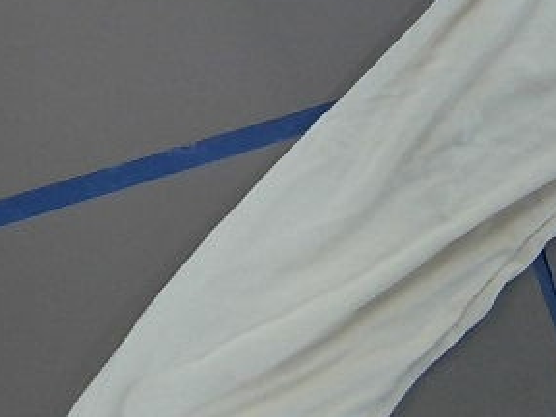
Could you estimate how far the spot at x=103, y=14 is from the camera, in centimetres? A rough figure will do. Around 36 centimetres.
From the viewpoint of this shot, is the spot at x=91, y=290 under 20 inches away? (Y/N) Y
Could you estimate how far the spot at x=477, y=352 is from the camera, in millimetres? The camera is 392 millimetres from the spot at x=477, y=352.
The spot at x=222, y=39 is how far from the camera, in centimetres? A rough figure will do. Maybe 37 centimetres.
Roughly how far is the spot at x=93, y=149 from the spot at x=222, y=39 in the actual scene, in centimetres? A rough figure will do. That's roughly 7 centimetres.
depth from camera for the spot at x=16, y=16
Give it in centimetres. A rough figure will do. The depth is 34 centimetres.
